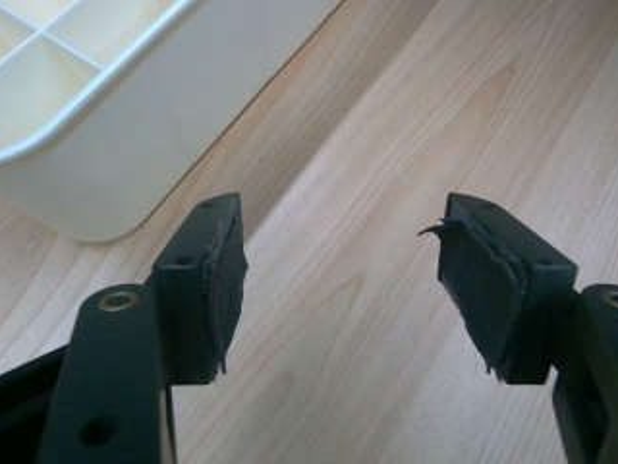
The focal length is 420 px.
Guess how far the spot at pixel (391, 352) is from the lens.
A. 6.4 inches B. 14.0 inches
A. 6.4 inches
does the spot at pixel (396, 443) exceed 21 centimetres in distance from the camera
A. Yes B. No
B. No
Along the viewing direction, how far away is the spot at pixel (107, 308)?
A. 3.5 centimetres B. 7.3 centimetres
B. 7.3 centimetres
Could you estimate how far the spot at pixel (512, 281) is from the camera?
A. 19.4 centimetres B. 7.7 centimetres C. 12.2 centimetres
B. 7.7 centimetres
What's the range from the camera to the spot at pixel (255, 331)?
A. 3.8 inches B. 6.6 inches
B. 6.6 inches
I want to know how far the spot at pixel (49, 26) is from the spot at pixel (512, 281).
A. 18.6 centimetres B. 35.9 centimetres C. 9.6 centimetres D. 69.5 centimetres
A. 18.6 centimetres
